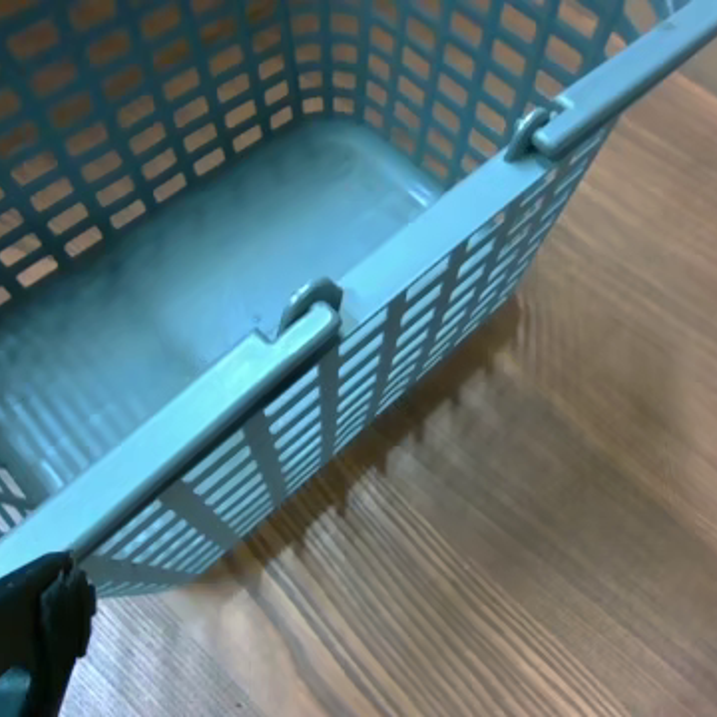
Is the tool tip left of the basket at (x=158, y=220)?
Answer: no
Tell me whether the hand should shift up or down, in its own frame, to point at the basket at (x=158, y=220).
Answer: down
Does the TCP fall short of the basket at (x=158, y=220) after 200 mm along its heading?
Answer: yes
